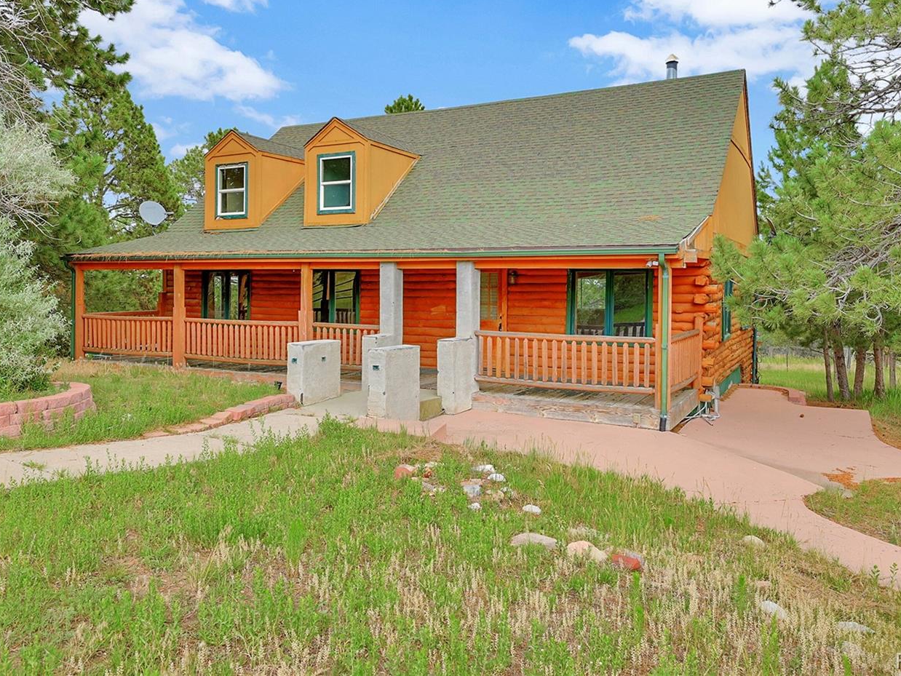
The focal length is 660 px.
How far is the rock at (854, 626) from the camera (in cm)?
380.9
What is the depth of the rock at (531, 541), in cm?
496.7
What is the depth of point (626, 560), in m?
4.629
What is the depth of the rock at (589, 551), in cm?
477.3
